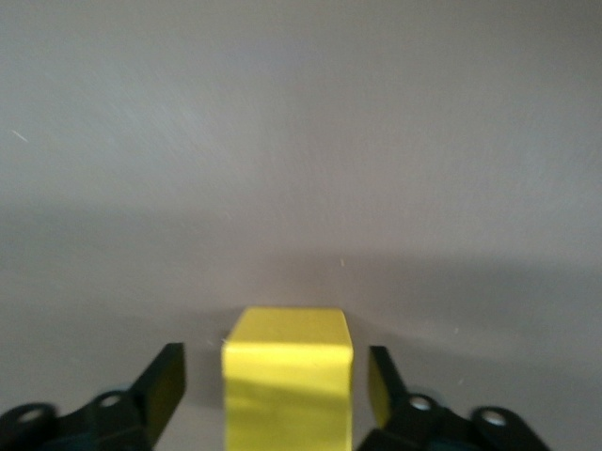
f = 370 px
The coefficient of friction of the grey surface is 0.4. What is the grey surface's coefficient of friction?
The grey surface has a coefficient of friction of 0.4.
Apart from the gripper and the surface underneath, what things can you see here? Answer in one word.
Block
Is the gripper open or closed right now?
It is open
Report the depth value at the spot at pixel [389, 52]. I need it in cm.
17.1 cm
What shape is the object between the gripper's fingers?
It is a rectangular block with slightly rounded edges.
